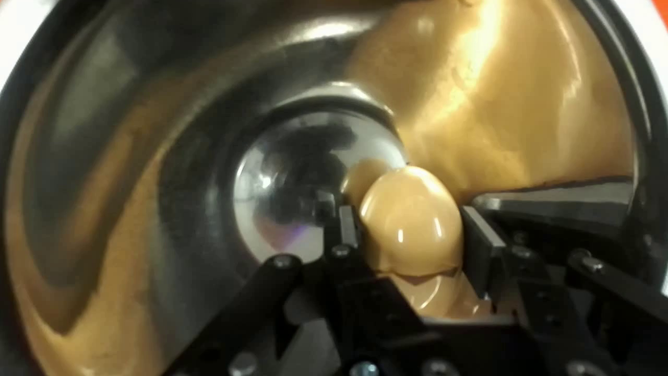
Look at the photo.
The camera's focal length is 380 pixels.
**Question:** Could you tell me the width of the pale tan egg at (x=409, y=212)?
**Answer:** 0.04 m

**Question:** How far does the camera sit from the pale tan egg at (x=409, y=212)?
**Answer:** 0.15 m

